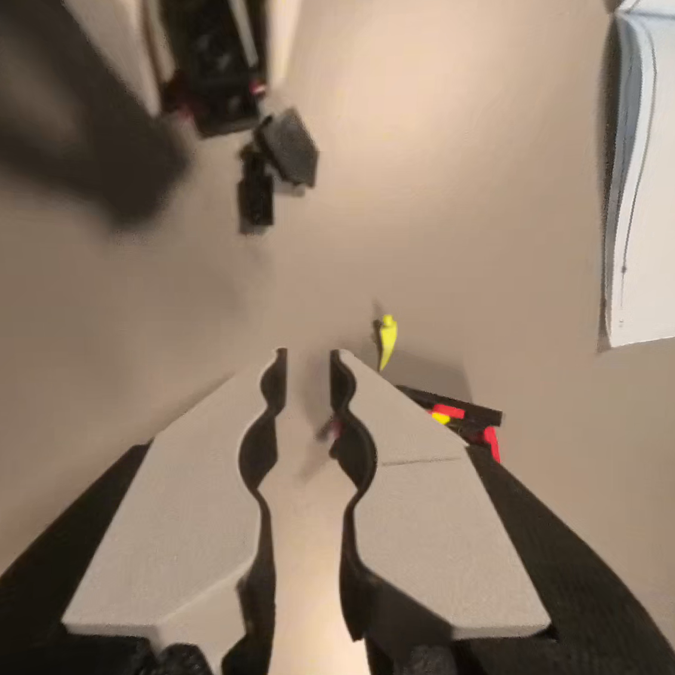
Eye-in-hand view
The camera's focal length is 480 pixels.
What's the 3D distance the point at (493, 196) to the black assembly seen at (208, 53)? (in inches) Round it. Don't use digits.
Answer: Five inches
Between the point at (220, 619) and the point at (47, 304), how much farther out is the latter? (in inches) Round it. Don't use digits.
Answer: Three inches
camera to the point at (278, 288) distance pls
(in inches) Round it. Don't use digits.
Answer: Seven inches
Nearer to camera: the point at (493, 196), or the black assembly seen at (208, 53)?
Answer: The black assembly seen at (208, 53)
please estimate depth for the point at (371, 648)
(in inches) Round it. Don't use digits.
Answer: Seven inches
